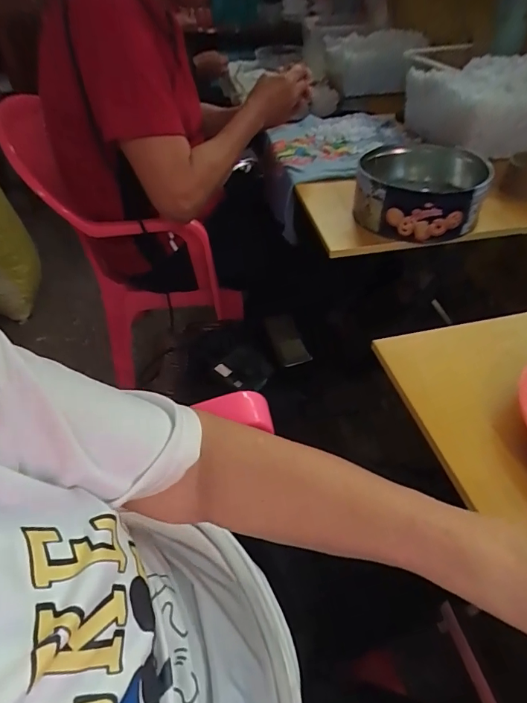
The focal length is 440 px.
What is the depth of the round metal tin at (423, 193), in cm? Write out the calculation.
Opposite edges: (354, 190), (489, 190)
Real span ≈ 20.6 cm
Span in the image = 489 − 354 = 135 px
Depth = focal length × real span / span in the image = 440 × 20.6 / 135 = 67.1 cm
